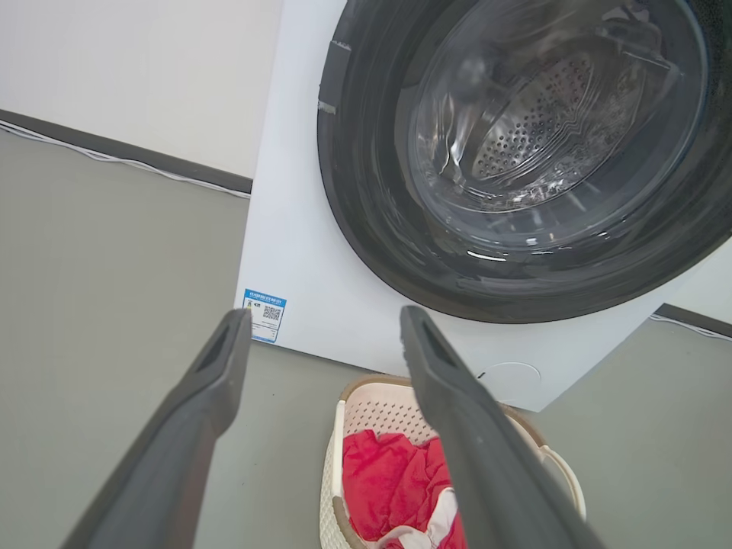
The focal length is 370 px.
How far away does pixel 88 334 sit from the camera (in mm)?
553

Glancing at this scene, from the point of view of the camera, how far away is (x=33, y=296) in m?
0.565

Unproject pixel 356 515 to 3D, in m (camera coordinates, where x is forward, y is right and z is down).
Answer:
(0.467, -0.012, 0.310)

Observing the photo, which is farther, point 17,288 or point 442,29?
point 17,288

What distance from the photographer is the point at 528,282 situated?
55.3 centimetres

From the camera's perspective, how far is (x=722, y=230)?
48.4 centimetres

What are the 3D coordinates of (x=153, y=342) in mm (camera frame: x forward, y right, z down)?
(584, -351, 112)

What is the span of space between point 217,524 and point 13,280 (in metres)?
0.535

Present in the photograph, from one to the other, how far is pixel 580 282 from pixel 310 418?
1.462ft

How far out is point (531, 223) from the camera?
54.6 cm

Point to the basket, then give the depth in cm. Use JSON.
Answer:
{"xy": [370, 402], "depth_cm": 53.3}

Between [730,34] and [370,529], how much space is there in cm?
66.6

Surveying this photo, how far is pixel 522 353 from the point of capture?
0.661 metres

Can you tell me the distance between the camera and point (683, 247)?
503mm

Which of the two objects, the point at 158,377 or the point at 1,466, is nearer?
the point at 1,466

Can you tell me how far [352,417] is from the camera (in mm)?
538

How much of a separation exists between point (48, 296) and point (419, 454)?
0.652 meters
